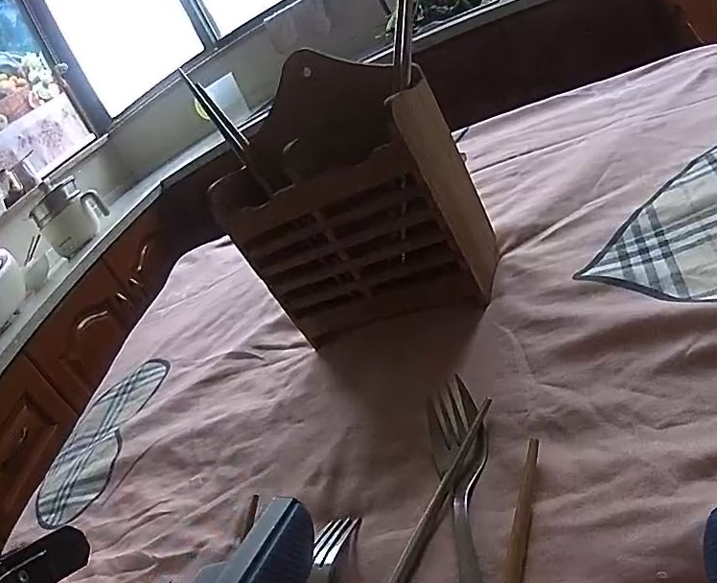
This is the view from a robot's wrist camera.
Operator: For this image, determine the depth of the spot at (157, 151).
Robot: 230.0 cm
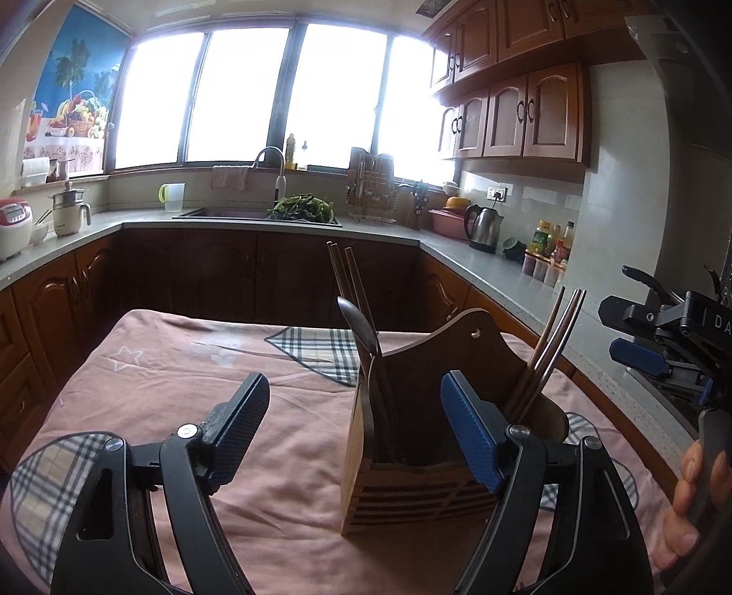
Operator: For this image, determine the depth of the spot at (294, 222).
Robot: 119.7 cm
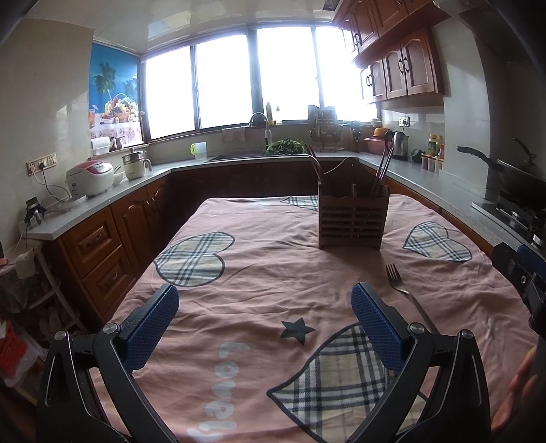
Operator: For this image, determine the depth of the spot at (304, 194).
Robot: 151.4 cm
